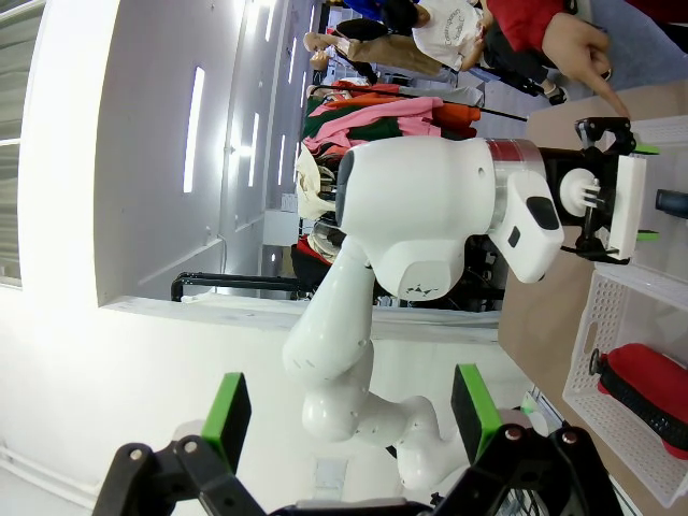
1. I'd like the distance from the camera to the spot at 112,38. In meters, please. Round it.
1.38 meters
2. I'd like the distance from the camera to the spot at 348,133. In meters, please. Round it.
1.72 meters
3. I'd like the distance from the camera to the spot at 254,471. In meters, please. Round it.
1.66 meters
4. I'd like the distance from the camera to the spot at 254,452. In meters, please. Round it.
1.65 meters
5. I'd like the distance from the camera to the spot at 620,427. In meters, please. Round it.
0.42 meters
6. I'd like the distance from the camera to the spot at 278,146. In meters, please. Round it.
5.01 meters
